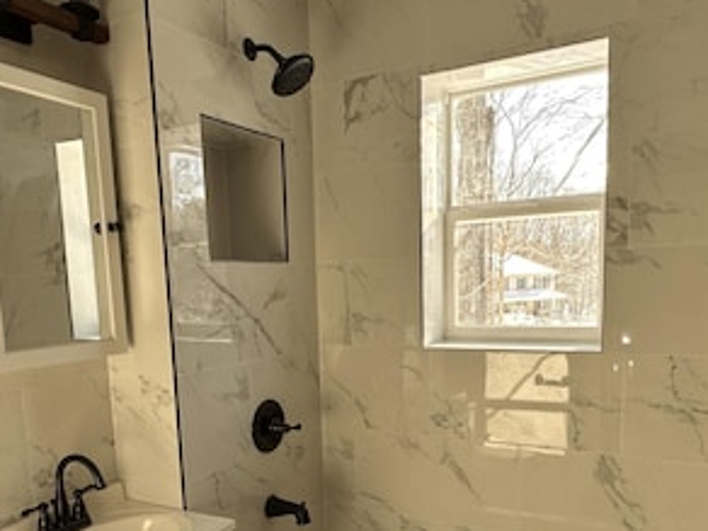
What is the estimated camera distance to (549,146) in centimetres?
215

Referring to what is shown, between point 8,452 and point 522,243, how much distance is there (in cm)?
168

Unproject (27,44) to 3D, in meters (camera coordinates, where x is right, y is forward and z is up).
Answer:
(-0.83, 1.69, 0.54)

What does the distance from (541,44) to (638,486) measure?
137cm

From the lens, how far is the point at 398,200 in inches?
87.2

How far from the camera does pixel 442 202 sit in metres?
2.29

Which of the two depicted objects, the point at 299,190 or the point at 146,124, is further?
the point at 299,190

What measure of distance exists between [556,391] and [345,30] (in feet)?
4.71

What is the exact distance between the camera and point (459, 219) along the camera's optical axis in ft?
7.46

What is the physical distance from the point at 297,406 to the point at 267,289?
45 centimetres

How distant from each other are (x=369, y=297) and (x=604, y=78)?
1.01 m

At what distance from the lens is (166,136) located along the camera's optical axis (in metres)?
1.77

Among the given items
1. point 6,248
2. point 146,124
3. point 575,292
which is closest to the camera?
point 6,248

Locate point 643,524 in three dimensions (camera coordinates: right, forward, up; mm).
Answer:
(896, 1806, -806)

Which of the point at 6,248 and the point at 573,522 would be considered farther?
the point at 573,522

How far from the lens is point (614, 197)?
1882 mm

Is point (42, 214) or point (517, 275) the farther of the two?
point (517, 275)

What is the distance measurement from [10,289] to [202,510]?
0.81m

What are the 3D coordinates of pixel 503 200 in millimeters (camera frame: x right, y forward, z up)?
(515, 2211, 204)

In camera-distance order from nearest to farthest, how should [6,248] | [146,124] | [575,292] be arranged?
1. [6,248]
2. [146,124]
3. [575,292]

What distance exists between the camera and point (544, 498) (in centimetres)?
194

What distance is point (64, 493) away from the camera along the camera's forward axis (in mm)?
1566

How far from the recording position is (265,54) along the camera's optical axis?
217 cm
